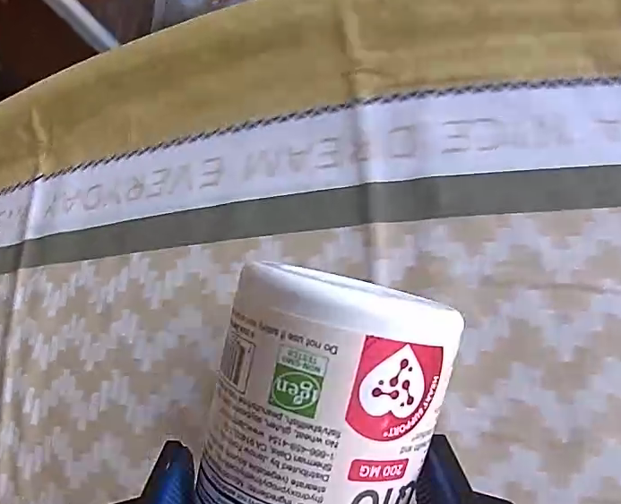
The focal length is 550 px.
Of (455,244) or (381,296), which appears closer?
(381,296)

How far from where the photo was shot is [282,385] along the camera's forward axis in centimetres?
9.3

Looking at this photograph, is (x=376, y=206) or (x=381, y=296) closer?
(x=381, y=296)

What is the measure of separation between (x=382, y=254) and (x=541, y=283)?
0.076 metres

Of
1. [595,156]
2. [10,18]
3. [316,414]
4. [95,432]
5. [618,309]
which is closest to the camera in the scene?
[316,414]

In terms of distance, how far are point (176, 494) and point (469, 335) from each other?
0.539ft

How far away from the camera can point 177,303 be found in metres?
0.293

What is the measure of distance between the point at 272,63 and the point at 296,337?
0.861 feet

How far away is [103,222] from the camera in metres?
0.336

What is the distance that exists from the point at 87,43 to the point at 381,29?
3.888 ft

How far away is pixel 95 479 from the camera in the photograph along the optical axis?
27.1cm

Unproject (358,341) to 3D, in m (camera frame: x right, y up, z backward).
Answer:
(0.008, -0.015, -0.090)

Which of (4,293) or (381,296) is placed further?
(4,293)

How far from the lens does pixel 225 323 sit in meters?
0.277

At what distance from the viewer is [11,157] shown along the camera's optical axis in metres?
0.397

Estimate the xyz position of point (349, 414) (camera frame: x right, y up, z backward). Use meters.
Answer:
(0.007, -0.027, -0.090)

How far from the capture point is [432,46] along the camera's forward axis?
28.7 centimetres

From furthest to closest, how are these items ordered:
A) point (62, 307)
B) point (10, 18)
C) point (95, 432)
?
point (10, 18)
point (62, 307)
point (95, 432)

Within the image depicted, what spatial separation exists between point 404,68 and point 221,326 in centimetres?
17.1

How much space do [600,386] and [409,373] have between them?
0.158 meters

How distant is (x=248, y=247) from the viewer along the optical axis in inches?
11.40

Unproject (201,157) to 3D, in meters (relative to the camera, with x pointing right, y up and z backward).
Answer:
(-0.065, 0.058, -0.325)

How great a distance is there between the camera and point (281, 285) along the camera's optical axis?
96mm
